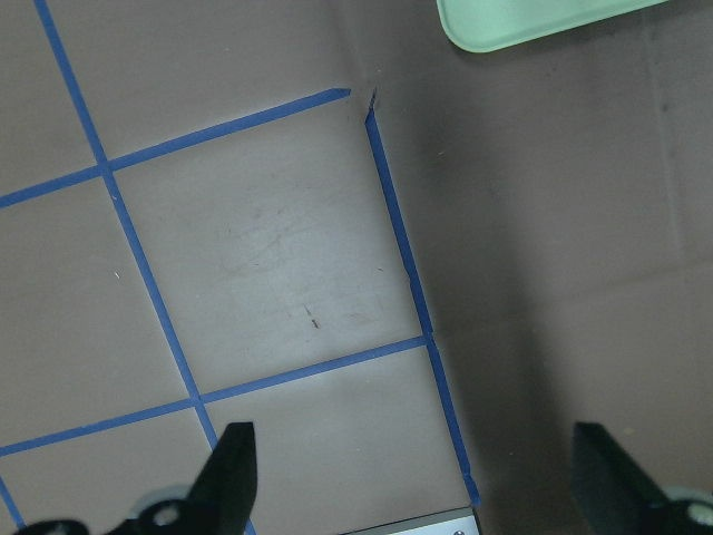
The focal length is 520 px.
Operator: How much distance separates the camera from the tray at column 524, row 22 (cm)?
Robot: 43.2
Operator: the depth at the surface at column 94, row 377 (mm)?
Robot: 525
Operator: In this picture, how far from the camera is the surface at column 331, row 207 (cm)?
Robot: 47.5
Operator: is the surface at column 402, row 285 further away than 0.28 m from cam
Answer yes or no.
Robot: yes
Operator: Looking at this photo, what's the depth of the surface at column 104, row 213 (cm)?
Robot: 48.3
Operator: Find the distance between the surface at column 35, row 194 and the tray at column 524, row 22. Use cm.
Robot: 46.1
